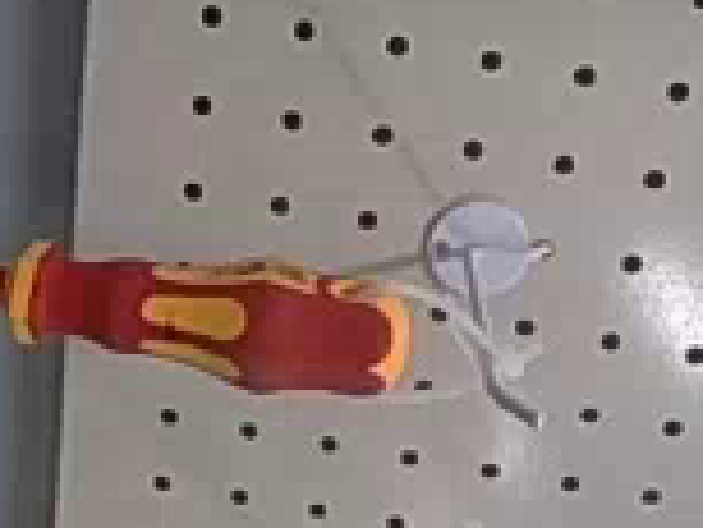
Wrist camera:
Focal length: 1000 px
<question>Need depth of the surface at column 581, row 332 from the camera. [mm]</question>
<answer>337</answer>
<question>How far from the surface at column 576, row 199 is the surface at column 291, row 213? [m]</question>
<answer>0.09</answer>
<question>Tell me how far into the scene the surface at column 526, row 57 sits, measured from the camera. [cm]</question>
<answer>30</answer>
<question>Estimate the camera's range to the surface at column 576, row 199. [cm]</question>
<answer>32</answer>
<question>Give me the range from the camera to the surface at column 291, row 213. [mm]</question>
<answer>325</answer>
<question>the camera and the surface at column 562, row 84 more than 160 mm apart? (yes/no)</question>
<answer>yes</answer>
